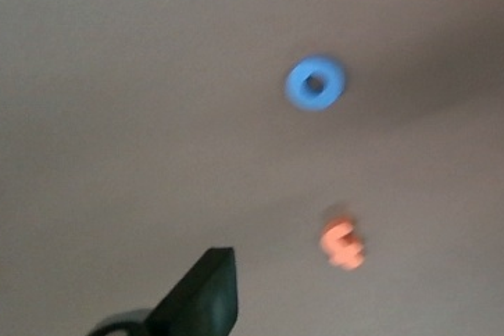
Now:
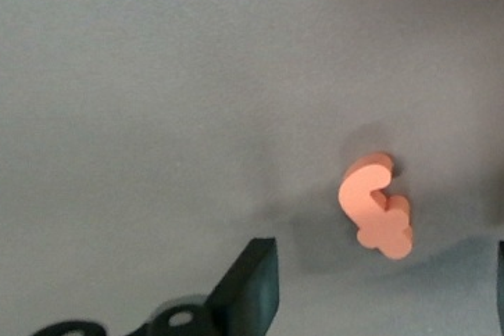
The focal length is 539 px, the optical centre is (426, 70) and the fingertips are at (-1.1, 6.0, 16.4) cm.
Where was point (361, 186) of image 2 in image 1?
[333, 236]
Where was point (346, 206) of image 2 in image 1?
[324, 246]
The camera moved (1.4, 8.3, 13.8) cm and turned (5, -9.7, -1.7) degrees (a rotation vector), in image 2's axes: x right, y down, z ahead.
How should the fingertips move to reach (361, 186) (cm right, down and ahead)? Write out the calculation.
Same point in image 1: (333, 236)
Lens distortion: small
Without the rotation = (333, 236) rotated by (-5, 9.7, 1.7) degrees = (418, 285)
Disparity in y = 285 - 186 = 99 px
Pixels from centre = 285 - 70 = 215 px
Depth = (focal length · move down - pixels from centre · move ahead) / disparity = (539 · 8.3 - 215 · 13.8) / 99 = (4473.7 - 2967) / 99 = 1506.7 / 99 = 15.2 cm
Right of the camera = (x - centre x) · depth / focal length = (361 - 426) · 15.2 / 539 = -1.8 cm
Down from the camera = (y - centre y) · depth / focal length = (186 - 70) · 15.2 / 539 = 3.3 cm
From the fingertips = (right, down, depth) - fingertips = (-1.8, 3.3, 15.2) - (-1.1, 6.0, 16.4) = (-0.7, -2.7, -1.2) cm
If I closed now, would that point be between the fingertips? no
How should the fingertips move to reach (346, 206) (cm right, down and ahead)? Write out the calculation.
Same point in image 1: (324, 246)
Lens distortion: small
Without the rotation = (324, 246) rotated by (-5, 9.7, 1.7) degrees = (409, 294)
Disparity in y = 294 - 206 = 88 px
Pixels from centre = 294 - 70 = 224 px
Depth = (focal length · move down - pixels from centre · move ahead) / disparity = (539 · 8.3 - 224 · 13.8) / 88 = (4473.7 - 3091.2) / 88 = 1382.5 / 88 = 15.7 cm
Right of the camera = (x - centre x) · depth / focal length = (346 - 426) · 15.7 / 539 = -2.3 cm
Down from the camera = (y - centre y) · depth / focal length = (206 - 70) · 15.7 / 539 = 4.0 cm
From the fingertips = (right, down, depth) - fingertips = (-2.3, 4.0, 15.7) - (-1.1, 6.0, 16.4) = (-1.2, -2.0, -0.7) cm
If I closed now, would that point be between the fingertips? no
